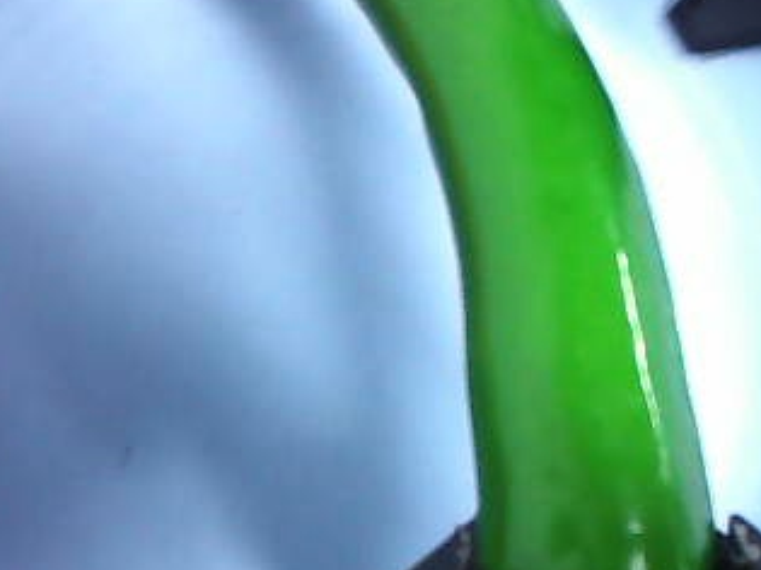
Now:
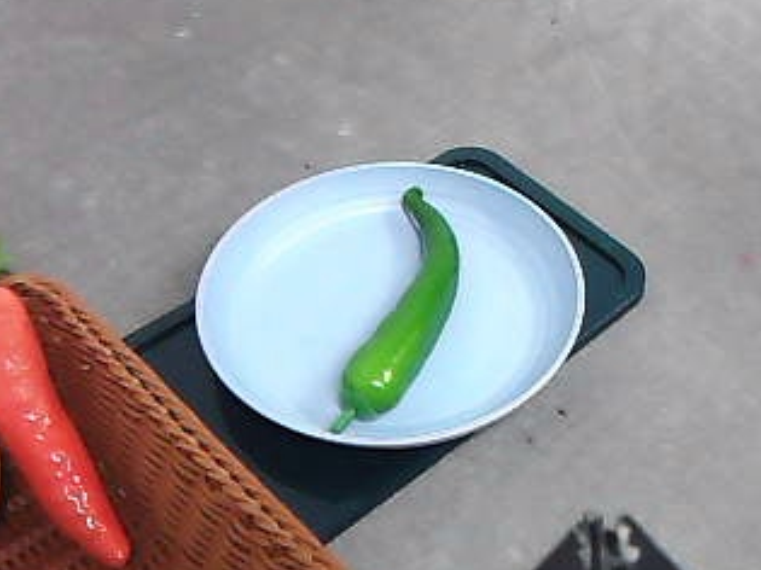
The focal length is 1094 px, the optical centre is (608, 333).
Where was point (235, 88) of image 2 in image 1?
out of view
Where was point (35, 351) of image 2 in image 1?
out of view
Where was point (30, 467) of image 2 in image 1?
out of view
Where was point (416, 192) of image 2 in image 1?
out of view
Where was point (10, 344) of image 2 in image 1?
out of view
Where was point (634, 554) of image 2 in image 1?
on the gripper
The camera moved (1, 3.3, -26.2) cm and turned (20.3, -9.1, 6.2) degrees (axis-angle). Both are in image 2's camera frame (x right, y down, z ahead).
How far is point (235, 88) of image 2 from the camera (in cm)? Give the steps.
Match in image 1: out of view, so can't triangulate
Depth ≈ 72.4 cm
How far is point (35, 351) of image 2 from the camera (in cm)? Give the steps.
Match in image 1: out of view, so can't triangulate
Depth ≈ 49.4 cm
